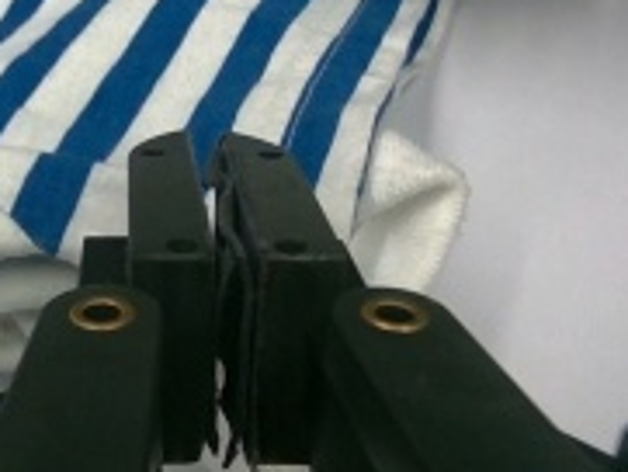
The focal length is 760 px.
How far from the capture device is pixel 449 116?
0.585 ft

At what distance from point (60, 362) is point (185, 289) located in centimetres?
1.9

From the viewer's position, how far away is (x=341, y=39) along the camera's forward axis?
156mm

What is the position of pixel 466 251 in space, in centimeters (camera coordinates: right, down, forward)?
(2.9, 0.3, 16.0)

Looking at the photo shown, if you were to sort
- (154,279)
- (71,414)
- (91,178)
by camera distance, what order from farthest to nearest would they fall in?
(91,178) → (154,279) → (71,414)

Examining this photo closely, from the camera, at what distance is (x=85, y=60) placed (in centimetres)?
13.6

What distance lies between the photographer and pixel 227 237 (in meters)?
0.095

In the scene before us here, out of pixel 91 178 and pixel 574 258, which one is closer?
pixel 91 178

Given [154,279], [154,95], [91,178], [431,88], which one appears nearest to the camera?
[154,279]

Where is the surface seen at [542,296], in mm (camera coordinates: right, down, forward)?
(42, 12, 156)

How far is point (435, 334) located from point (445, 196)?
5.7 centimetres

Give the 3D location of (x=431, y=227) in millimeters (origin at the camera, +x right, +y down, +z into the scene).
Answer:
(18, -1, 129)

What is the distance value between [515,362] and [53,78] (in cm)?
10.0

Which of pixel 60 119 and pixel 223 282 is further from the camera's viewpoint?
pixel 60 119

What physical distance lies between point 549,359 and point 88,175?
90mm

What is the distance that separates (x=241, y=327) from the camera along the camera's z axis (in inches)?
3.52

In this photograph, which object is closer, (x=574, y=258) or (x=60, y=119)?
(x=60, y=119)

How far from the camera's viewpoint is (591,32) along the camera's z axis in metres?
0.194

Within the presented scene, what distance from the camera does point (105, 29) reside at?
143 millimetres

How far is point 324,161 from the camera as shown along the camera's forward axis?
0.122 meters

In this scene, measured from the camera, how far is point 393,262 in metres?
0.127

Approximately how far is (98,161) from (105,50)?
2.9cm
